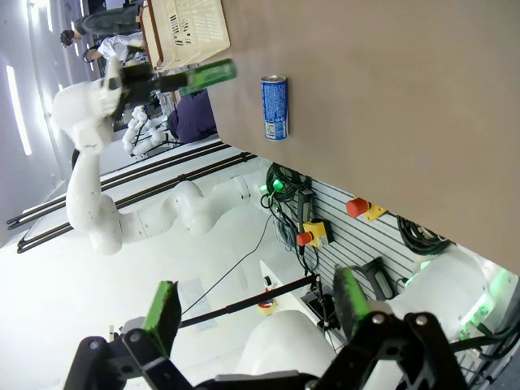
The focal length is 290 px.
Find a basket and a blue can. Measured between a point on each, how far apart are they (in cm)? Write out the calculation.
Basket: pixel (190, 30), depth ≈ 69.3 cm
Blue can: pixel (273, 84), depth ≈ 54.8 cm
Difference across the image ≈ 32.0 cm
Depth difference = 69.3 − 54.8 = 14.5 cm
Distance = √(difference across the image² + depth difference²) = √(32.0² + 14.5²) = 35.1 cm
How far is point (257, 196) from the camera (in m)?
1.080
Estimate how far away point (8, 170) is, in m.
2.201
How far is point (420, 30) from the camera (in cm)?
25.8
